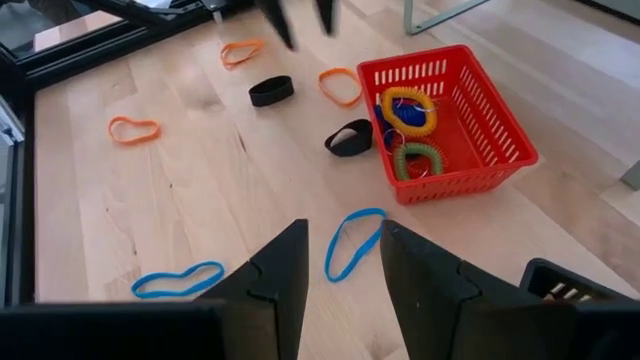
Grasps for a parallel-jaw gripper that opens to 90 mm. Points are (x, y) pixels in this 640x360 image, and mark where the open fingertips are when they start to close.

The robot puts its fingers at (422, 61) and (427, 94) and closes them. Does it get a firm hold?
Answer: Yes

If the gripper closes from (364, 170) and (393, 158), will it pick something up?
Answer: Yes

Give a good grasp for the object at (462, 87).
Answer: [[352, 163], [402, 150]]

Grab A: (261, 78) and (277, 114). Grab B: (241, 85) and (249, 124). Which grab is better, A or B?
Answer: A

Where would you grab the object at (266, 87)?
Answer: [[246, 99], [298, 86]]

